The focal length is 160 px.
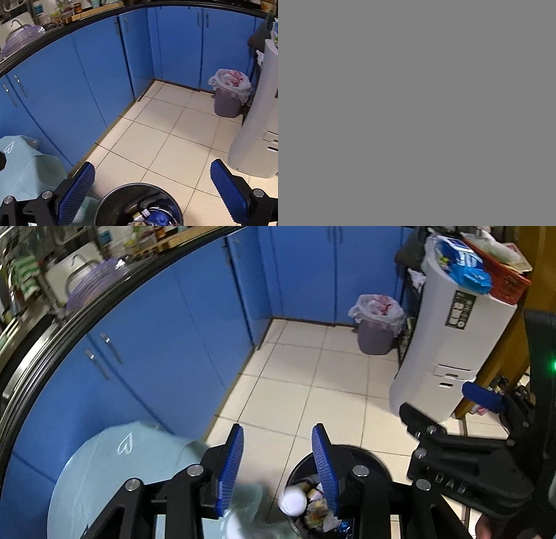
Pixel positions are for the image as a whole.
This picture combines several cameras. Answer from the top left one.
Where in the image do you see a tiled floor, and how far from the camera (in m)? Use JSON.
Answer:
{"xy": [165, 139], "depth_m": 1.029}

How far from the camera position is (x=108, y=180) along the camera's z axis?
0.867 m

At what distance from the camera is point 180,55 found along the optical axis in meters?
1.209

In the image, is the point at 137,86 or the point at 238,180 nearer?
the point at 238,180

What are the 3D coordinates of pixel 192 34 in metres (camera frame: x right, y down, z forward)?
(0.392, -0.593, 1.020)

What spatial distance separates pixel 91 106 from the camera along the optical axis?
0.940 m

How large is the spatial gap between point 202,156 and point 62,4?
4.935ft

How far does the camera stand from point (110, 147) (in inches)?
41.41

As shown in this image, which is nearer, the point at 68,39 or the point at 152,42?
the point at 68,39

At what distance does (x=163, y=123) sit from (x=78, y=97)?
631 mm

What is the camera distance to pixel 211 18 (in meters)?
0.850

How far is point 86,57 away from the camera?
0.795 metres

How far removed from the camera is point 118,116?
3.952ft

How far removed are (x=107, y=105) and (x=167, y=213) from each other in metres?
0.794

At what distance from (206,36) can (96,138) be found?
1082 mm

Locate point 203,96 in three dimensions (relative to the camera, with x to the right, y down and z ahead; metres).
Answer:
(0.564, -0.146, 1.292)

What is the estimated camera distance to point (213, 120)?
3.540ft

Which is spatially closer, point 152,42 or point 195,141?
point 195,141

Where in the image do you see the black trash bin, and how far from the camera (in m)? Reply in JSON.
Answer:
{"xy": [102, 220], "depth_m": 0.347}
